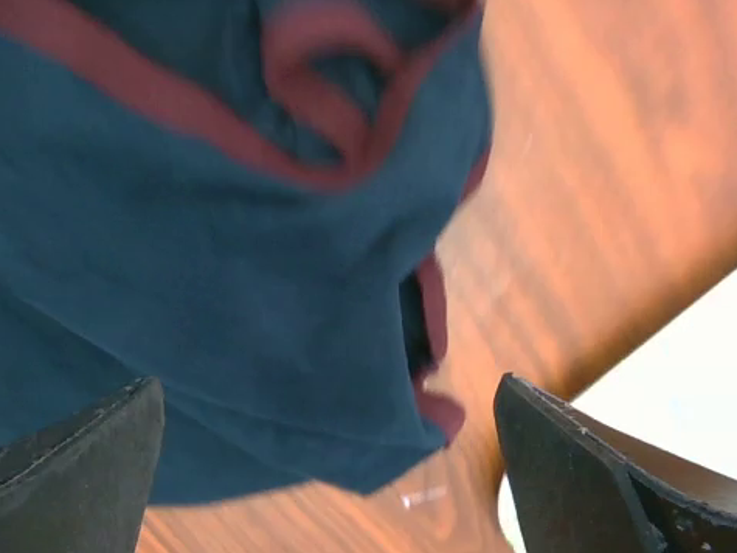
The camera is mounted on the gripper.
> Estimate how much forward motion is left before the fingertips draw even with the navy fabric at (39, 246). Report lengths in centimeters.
6.2
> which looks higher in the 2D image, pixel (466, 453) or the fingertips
the fingertips
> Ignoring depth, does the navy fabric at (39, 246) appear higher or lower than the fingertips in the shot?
higher
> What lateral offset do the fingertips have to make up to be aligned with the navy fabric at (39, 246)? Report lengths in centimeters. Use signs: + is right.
-9.4
